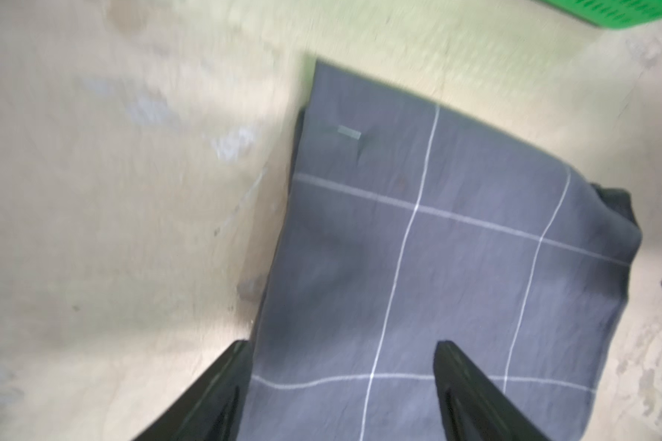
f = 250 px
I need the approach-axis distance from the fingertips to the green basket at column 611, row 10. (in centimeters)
13.3cm
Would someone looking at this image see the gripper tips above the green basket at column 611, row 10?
no
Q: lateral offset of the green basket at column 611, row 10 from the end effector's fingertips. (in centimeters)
16.9cm to the right
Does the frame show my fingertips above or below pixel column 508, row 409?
above
